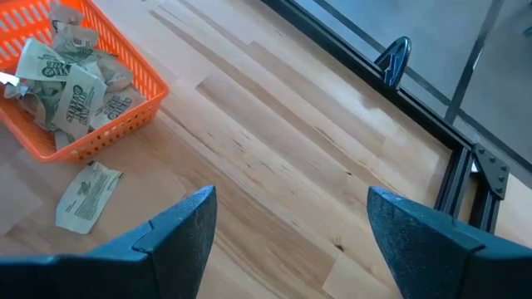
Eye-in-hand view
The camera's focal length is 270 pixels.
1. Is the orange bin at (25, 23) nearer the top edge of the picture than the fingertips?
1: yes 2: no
1
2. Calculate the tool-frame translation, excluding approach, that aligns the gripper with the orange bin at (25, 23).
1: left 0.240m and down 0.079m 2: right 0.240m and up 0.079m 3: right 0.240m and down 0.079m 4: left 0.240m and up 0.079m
4
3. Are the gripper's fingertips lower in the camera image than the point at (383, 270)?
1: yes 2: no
2
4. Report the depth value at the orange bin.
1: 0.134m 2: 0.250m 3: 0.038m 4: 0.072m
2
